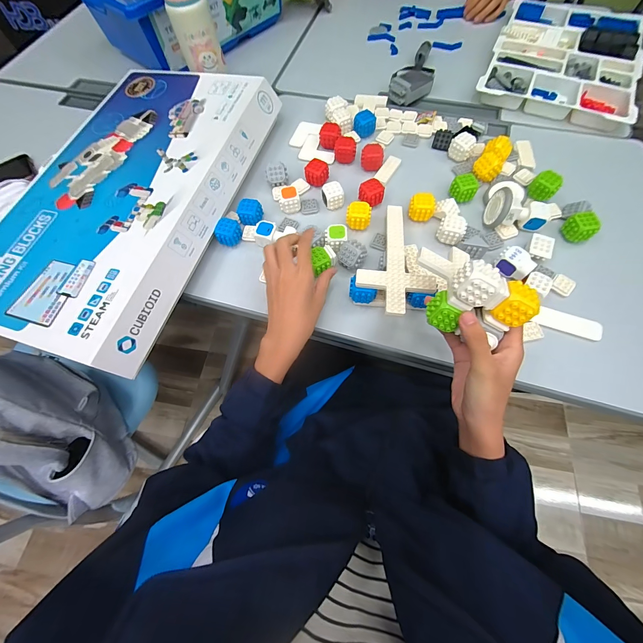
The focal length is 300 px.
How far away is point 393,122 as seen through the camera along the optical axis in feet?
1.865

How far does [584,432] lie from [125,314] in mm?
1266

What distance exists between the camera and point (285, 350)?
36.3 centimetres

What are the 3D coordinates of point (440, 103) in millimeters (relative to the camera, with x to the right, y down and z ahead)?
(244, -447, 608)

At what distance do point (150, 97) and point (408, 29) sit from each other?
0.616 m

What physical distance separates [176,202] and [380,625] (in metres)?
0.501

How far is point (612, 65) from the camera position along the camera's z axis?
0.566 metres

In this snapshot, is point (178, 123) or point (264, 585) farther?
point (178, 123)

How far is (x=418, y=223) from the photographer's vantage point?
482 mm

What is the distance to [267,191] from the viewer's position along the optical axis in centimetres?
52.8

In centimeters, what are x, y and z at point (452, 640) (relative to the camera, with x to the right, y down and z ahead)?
(6.7, 16.3, 15.1)

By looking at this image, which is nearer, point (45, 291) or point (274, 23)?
point (45, 291)

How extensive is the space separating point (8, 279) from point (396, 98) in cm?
71.6

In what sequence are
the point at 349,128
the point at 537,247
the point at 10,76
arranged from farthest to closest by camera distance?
the point at 10,76
the point at 349,128
the point at 537,247

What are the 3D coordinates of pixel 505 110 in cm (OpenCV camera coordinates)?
(35.7, -41.0, 57.6)

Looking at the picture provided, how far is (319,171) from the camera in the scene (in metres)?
0.498

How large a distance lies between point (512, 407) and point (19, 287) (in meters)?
1.240

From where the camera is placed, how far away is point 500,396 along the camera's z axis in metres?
0.287

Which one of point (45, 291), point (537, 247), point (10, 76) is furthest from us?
point (10, 76)

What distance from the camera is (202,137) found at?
0.485 metres

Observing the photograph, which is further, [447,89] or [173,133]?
[447,89]

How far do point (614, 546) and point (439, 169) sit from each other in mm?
1103

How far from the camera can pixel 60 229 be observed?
1.439 feet
